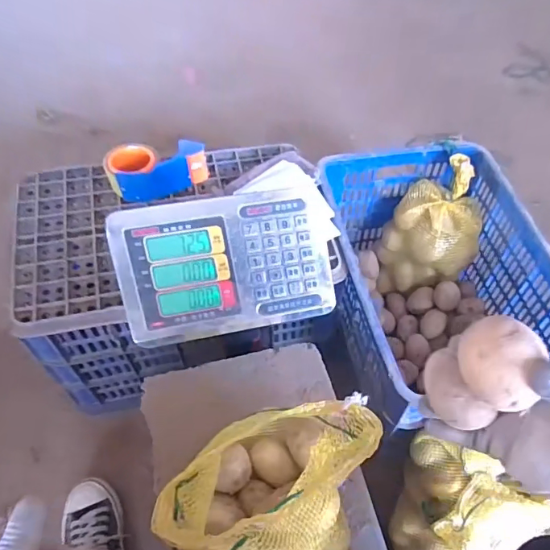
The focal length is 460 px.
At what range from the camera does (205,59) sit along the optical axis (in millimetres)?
1764

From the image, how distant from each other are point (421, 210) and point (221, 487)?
0.667m

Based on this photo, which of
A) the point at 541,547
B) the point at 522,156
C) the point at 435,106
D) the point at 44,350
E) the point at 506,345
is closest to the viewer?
the point at 506,345

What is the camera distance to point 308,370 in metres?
0.653

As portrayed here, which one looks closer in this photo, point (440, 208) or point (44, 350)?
point (44, 350)

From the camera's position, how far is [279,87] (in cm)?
165.9

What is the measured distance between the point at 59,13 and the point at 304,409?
77.85 inches

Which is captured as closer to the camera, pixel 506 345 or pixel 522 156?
pixel 506 345

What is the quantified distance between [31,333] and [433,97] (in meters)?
1.486

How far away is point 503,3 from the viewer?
1909mm

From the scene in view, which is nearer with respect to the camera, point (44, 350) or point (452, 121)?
point (44, 350)

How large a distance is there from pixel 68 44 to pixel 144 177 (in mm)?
1284

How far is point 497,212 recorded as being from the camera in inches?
35.66

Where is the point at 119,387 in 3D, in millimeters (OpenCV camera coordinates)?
(-281, 215, 871)

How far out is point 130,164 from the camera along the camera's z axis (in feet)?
2.766

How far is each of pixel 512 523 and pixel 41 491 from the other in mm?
791

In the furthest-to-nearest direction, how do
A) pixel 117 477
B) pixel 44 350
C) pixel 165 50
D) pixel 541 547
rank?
pixel 165 50, pixel 117 477, pixel 44 350, pixel 541 547

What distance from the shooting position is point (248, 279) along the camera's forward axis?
1.939 ft

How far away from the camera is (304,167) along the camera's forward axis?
87.4 cm

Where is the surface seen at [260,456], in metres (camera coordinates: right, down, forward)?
(-0.016, 0.224, 0.542)

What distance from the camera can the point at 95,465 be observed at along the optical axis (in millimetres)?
862

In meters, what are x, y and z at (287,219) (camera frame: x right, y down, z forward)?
(0.020, -0.063, 0.596)

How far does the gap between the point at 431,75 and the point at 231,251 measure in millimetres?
1503
